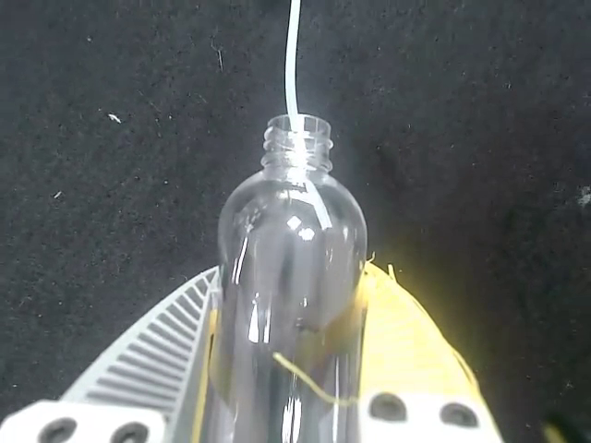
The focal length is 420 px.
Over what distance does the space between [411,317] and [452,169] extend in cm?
9.0

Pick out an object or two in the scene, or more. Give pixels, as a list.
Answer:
- uncapped bottle (291,232)

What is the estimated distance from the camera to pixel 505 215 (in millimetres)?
173

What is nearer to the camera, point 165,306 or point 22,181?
point 165,306

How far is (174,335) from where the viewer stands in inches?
3.86

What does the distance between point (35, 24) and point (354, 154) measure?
0.142 meters

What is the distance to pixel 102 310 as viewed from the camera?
0.185 meters

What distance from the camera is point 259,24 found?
0.171 m

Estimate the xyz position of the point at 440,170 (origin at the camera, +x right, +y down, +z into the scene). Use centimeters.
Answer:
(6.4, -1.9, 17.3)

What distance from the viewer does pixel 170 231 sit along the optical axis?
0.180m

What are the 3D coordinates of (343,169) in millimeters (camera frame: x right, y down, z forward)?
(25, -19, 174)

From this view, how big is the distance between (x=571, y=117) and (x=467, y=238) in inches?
2.47

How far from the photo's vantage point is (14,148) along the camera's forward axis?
0.179 m

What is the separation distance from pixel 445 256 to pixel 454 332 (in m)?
0.033

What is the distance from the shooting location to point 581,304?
0.175 meters

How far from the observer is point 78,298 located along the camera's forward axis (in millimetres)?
185

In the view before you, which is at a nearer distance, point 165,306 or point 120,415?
point 120,415

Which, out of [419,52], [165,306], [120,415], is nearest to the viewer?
[120,415]
